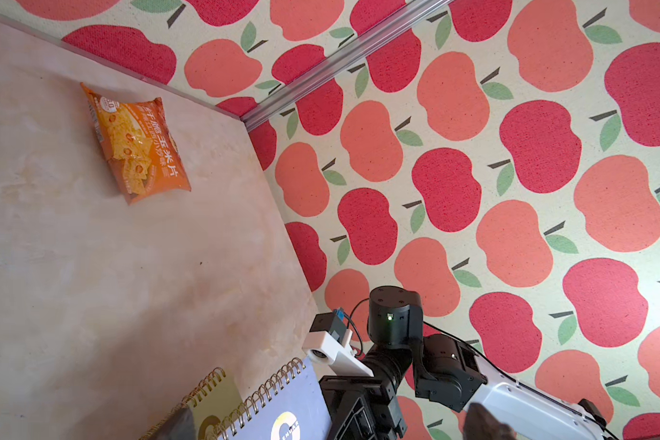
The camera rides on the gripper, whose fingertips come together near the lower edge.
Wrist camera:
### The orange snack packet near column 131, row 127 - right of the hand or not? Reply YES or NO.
NO

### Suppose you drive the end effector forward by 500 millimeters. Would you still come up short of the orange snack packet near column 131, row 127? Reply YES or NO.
NO

